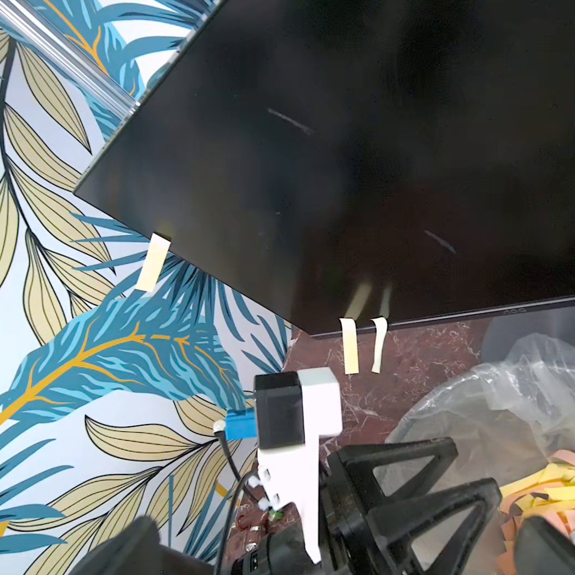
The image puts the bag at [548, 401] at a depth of 267 mm.
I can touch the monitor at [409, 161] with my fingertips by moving 47 mm right, 68 mm up and 210 mm forward.
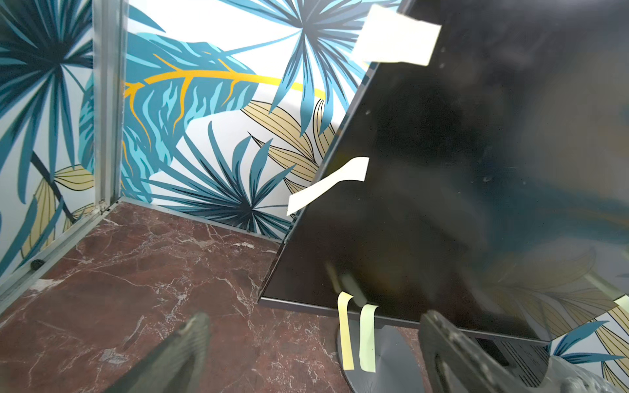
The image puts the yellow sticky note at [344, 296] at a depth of 269 mm.
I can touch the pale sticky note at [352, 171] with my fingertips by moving 30 mm right, 26 mm up and 99 mm forward.
